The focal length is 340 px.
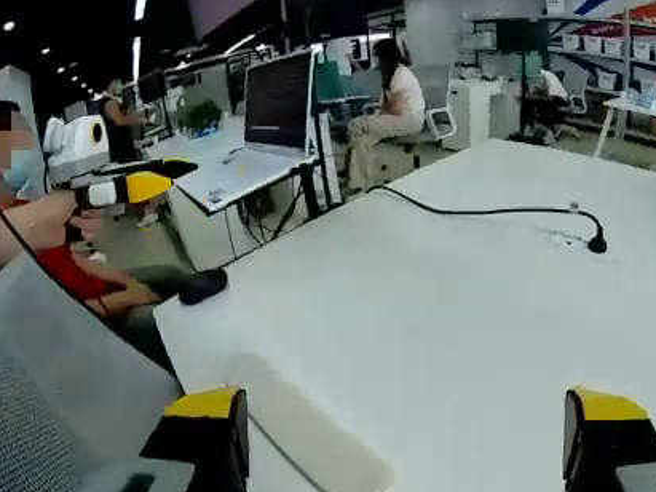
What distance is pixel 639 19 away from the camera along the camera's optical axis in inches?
100.75

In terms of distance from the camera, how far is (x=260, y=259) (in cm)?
65.8

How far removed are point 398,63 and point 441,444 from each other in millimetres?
2550

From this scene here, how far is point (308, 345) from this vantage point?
42.6cm

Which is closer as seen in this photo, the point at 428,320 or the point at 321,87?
the point at 428,320

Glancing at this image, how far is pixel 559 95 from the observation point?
3483 millimetres

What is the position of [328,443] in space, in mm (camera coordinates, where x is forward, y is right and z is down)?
(297, -8, 196)

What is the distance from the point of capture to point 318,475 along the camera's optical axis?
0.878 ft

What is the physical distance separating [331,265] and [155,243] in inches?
113.67

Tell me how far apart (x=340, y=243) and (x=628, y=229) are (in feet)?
1.908

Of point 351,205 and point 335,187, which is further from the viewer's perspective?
point 335,187

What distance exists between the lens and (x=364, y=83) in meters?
2.489

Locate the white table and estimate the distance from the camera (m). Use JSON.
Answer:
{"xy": [541, 304], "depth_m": 0.383}

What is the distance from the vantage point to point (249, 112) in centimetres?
96.3

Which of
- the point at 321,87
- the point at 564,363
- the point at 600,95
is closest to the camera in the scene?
the point at 564,363

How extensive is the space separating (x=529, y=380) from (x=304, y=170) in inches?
24.26

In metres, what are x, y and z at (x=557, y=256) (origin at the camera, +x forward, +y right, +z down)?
(0.459, 0.371, 0.017)

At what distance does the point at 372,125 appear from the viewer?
2.450 meters
